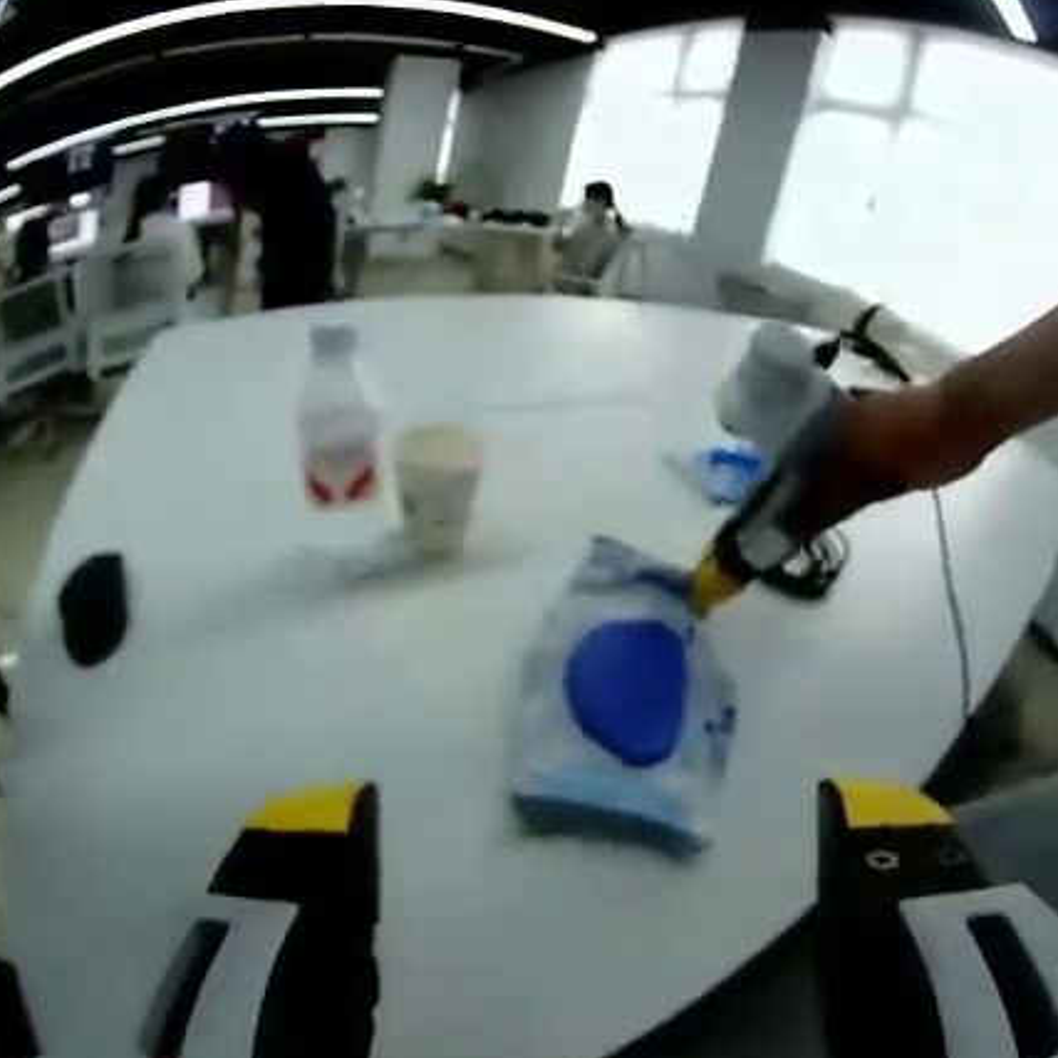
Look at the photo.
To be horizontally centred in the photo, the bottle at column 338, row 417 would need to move right.
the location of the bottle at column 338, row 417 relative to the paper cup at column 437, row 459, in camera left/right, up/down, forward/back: 4.3 centimetres left, 1.6 centimetres up and 6.5 centimetres back
